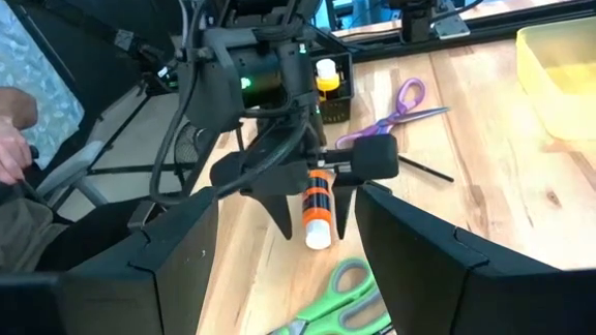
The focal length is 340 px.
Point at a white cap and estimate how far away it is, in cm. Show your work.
Pixel: (319, 231)
Edges: (318, 219), (318, 249)
Apparent size = 249 − 219 = 30 px
Actual size ≈ 3.2 cm
Depth = focal length × actual size / apparent size = 340 × 3.2 / 30 = 36.3 cm
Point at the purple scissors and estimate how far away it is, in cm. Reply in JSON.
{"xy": [399, 117], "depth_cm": 50.1}
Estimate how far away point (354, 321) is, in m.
0.302
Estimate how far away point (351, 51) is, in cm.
67.1
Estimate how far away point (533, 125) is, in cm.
42.2
